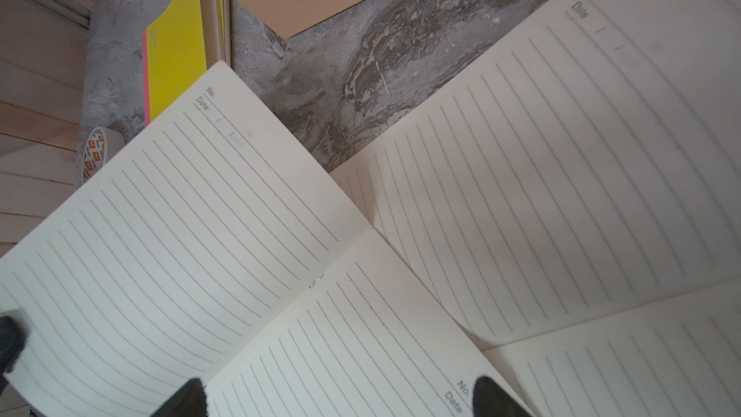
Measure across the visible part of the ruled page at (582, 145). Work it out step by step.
Actual size ≈ 14.6 cm
Opposite edges: (543, 6), (629, 307)
Apparent size = √((629 - 543)² + (307 - 6)²) = 313 px
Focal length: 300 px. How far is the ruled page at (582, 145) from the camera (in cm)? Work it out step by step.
Depth = focal length · actual size / apparent size = 300 · 14.6 / 313 = 14.0 cm
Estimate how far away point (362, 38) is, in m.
0.230
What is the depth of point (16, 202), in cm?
54.5
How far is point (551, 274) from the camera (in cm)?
14.7
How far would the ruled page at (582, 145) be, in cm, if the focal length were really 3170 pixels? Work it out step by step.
Depth = focal length · actual size / apparent size = 3170 · 14.6 / 313 = 147.9 cm
